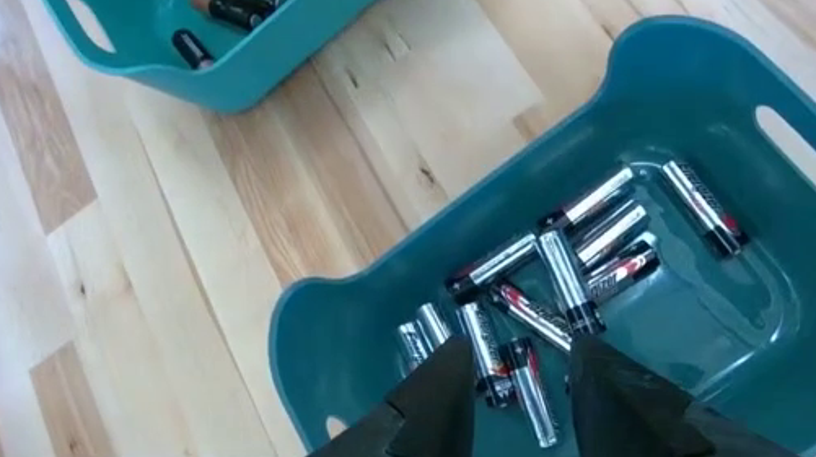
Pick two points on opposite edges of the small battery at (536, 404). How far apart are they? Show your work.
Real size ≈ 4.9 cm
Edge pixels: (514, 340), (551, 445)
Apparent size = √((551 - 514)² + (445 - 340)²) = 111 px
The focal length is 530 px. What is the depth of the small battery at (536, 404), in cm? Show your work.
Distance from the camera = focal length · real size / apparent size = 530 · 4.9 / 111 = 23.4 cm
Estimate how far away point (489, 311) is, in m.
0.254
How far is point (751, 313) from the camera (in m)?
0.227
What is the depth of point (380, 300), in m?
0.242
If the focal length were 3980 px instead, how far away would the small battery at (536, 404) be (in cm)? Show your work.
Distance from the camera = focal length · real size / apparent size = 3980 · 4.9 / 111 = 175.7 cm
